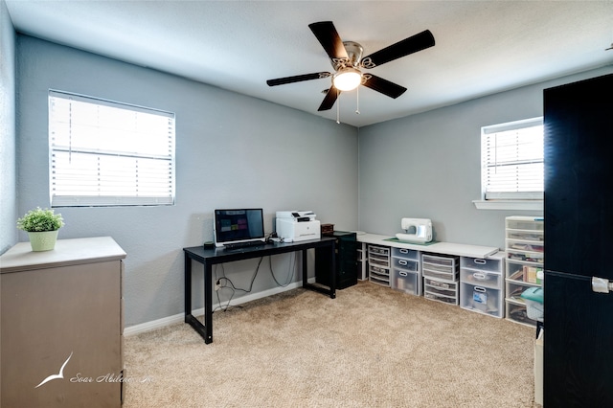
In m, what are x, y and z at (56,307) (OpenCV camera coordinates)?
(-1.24, 0.52, 1.37)

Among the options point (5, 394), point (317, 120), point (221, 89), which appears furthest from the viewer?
point (317, 120)

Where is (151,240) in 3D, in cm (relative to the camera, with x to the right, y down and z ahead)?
(-145, 34, 259)

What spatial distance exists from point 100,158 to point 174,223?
2.73 feet

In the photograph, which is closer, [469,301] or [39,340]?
[39,340]

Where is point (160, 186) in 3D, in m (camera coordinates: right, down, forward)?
(-1.42, -0.17, 2.70)

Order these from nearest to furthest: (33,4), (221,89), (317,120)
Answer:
(33,4), (221,89), (317,120)

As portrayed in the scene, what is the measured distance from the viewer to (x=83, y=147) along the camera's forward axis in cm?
230

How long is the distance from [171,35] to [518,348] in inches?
143

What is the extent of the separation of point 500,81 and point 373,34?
1.74 m

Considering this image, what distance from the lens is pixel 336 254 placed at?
145 inches

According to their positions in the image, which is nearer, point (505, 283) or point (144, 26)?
point (144, 26)

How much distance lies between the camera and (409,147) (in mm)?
4039

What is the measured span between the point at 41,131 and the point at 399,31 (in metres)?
2.78

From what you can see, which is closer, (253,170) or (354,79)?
(354,79)

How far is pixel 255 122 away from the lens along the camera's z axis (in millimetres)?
3336

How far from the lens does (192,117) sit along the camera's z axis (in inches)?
112

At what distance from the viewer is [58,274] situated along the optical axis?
4.54 feet

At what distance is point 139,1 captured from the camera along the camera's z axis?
1.70 metres

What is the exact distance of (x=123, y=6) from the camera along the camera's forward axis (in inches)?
68.2

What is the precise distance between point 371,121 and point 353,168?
0.78m

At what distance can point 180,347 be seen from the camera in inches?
89.5

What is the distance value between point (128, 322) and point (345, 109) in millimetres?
3386
